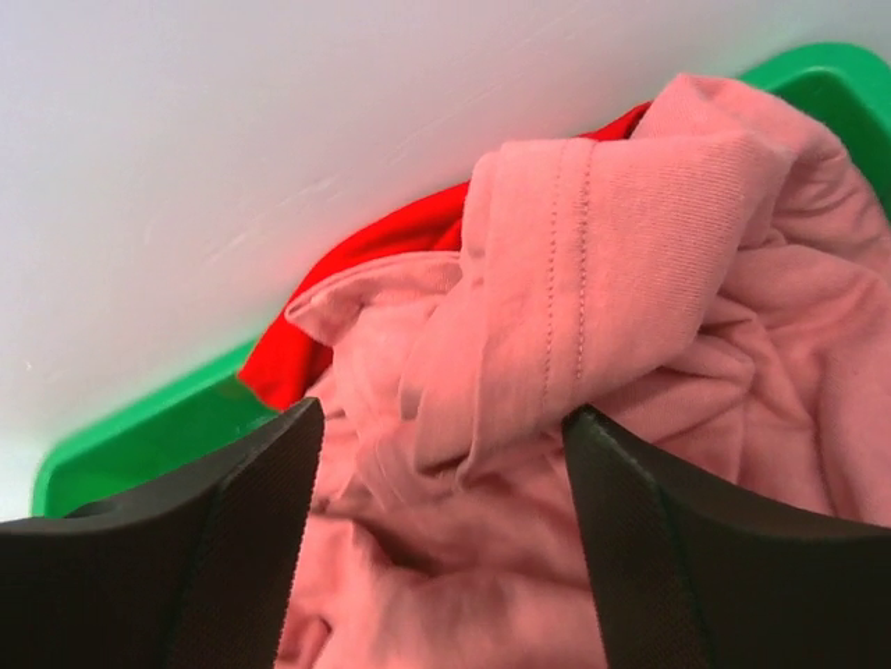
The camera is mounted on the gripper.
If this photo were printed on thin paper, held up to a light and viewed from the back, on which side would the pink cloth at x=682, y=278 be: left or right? left
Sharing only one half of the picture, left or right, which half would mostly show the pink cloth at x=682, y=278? right
